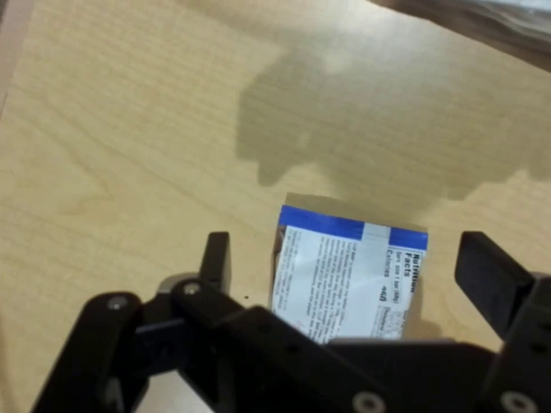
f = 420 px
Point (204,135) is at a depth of 8.7 in.
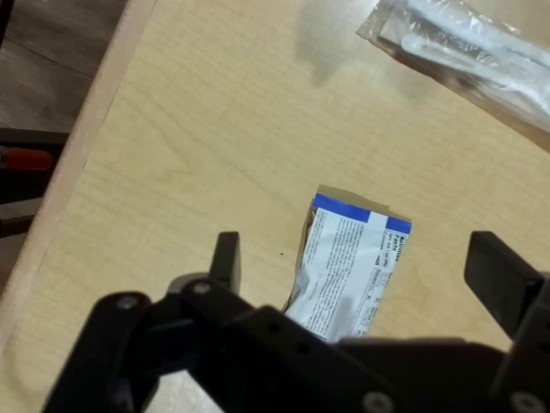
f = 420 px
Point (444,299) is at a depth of 12.1 in.
